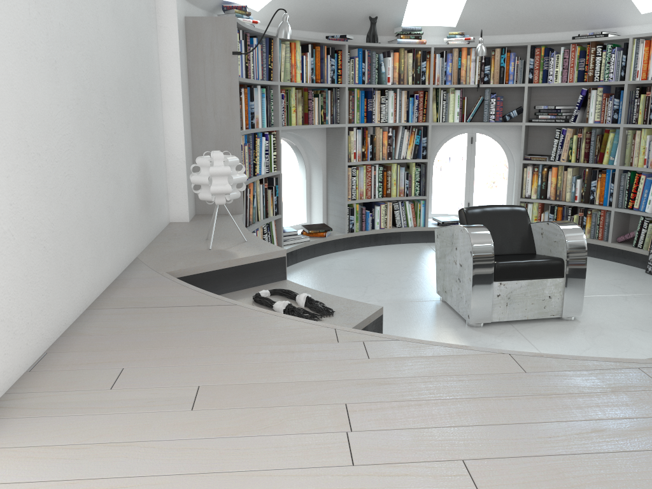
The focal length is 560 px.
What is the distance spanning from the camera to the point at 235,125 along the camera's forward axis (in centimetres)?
398

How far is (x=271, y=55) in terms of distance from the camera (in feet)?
15.5

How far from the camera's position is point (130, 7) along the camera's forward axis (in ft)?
9.60

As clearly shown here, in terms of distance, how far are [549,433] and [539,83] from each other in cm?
490

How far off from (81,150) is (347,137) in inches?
143

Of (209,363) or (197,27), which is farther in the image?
(197,27)

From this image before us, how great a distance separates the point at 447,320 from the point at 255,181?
75.6 inches

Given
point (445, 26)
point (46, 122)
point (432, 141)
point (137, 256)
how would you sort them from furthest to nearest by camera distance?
point (432, 141)
point (445, 26)
point (137, 256)
point (46, 122)

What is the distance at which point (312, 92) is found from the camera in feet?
17.5

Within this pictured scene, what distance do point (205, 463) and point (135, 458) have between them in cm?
16

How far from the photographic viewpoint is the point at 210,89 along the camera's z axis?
392 cm

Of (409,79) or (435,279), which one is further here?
(409,79)

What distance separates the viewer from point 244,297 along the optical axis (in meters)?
2.84

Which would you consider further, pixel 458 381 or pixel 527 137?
pixel 527 137

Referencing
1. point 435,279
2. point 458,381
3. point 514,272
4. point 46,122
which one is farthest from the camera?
point 435,279

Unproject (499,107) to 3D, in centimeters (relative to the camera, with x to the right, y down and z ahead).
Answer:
(176, -122, 573)

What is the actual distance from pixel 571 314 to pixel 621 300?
70 centimetres

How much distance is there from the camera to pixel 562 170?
559 centimetres

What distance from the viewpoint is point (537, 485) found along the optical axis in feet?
3.82

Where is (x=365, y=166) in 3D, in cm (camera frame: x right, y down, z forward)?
(41, -63, 580)

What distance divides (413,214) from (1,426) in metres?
5.01

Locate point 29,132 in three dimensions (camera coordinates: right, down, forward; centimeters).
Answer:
(-91, -29, 174)

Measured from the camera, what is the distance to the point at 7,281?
62.3 inches
